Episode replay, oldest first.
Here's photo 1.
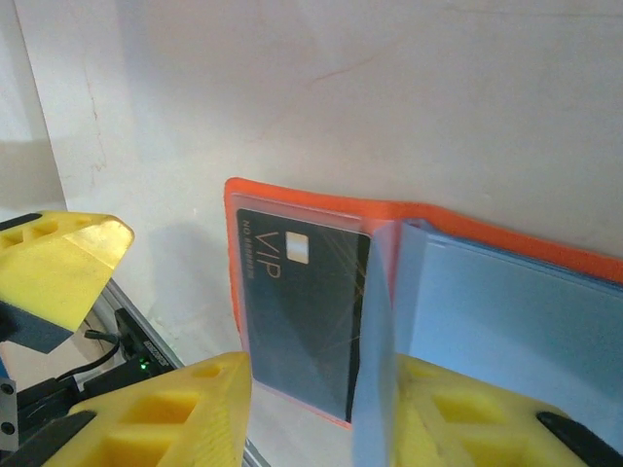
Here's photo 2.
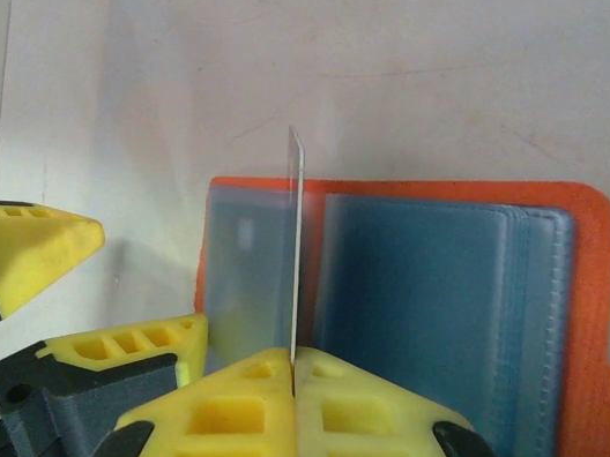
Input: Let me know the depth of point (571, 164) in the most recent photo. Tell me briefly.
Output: About 0.098 meters from the camera.
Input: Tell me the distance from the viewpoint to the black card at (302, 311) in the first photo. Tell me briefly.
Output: It's 0.136 meters away.
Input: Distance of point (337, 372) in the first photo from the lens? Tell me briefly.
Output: Maybe 0.138 meters.
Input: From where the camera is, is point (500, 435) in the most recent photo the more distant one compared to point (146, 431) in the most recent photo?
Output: Yes
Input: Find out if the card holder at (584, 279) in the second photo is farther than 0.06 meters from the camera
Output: Yes
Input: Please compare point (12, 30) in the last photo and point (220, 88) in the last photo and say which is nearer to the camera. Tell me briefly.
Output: It looks like point (220, 88) in the last photo is nearer.
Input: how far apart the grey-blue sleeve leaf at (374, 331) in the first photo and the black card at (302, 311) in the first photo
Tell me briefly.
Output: Approximately 0.027 meters.
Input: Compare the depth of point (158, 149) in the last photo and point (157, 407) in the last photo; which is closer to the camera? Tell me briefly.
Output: Going with point (157, 407) in the last photo.
